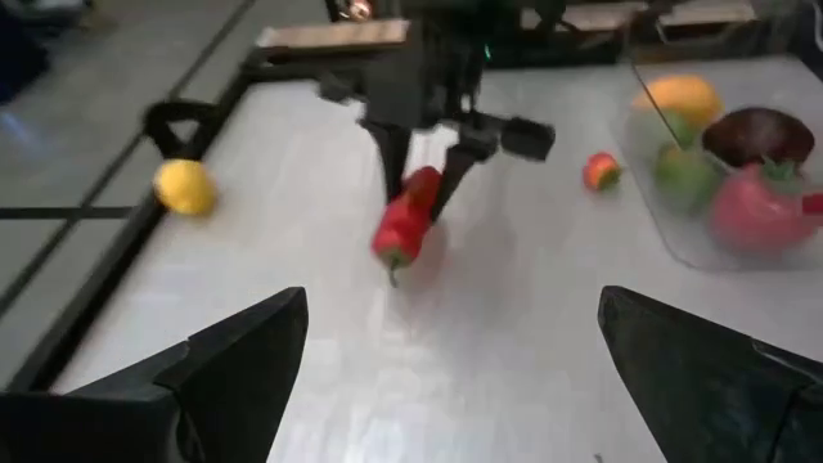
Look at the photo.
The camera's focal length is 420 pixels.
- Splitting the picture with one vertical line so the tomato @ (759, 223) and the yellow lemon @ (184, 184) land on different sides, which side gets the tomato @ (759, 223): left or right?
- Right
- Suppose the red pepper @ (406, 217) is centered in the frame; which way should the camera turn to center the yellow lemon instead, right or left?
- Left
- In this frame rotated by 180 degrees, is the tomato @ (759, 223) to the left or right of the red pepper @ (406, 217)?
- Left
